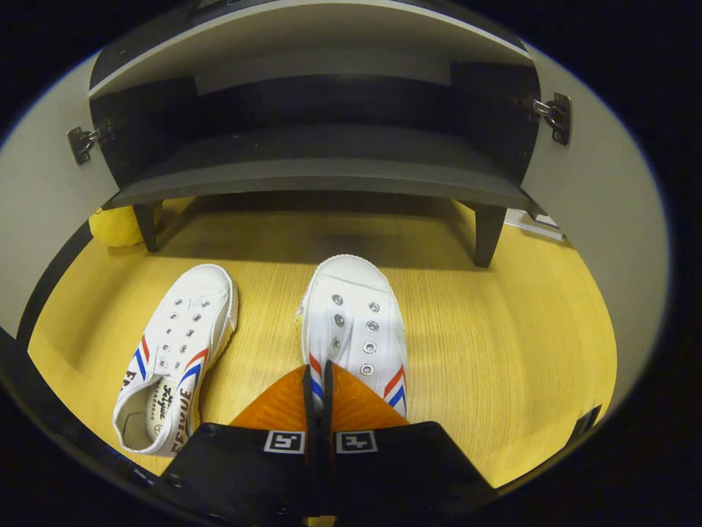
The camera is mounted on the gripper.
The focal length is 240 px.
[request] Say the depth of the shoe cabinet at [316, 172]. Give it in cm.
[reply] 16.7 cm.
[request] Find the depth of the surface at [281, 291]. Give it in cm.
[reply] 22.8 cm.
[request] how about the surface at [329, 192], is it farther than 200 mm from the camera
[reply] Yep.
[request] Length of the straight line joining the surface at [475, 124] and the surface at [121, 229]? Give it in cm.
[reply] 55.2 cm.
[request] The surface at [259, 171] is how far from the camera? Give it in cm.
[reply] 17.2 cm.
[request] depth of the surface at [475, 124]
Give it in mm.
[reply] 246 mm.
